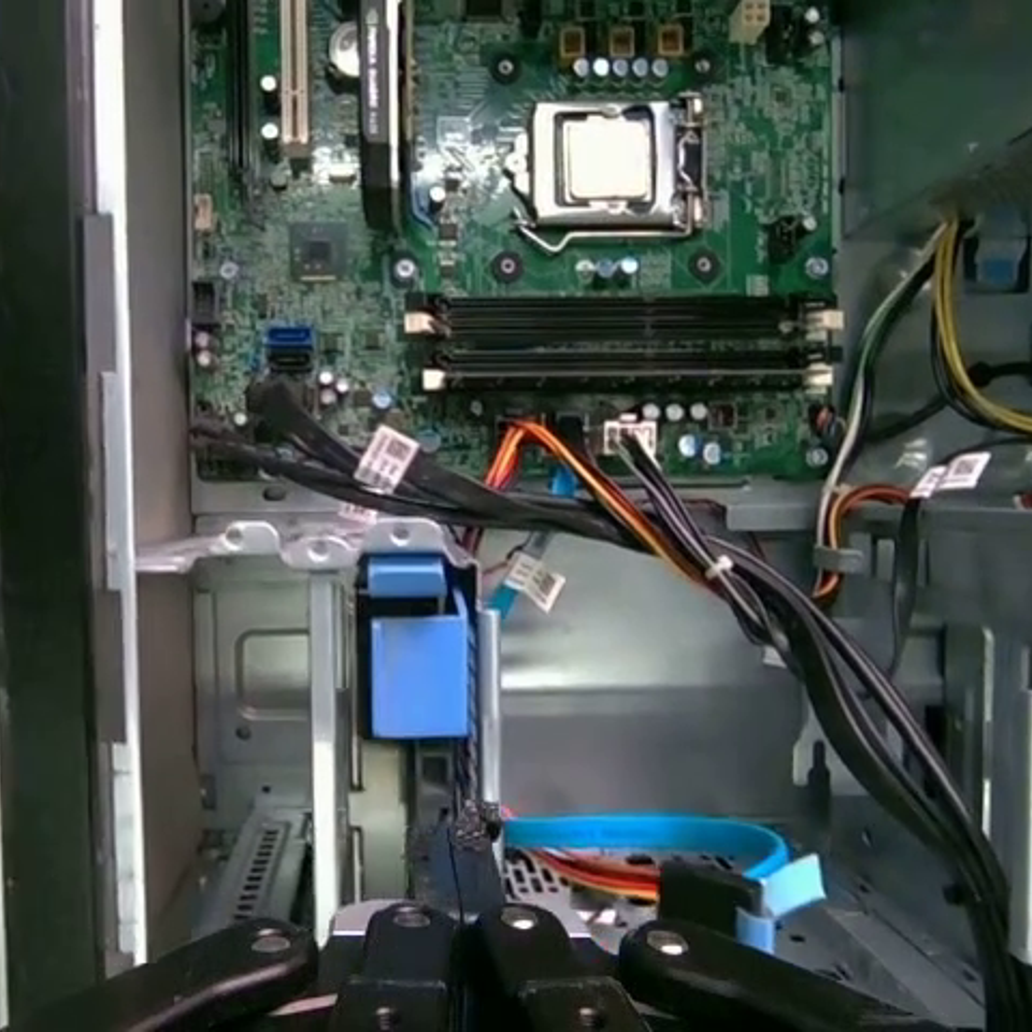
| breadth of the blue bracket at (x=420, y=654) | 0.022 m. |
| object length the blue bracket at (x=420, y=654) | 0.040 m. |
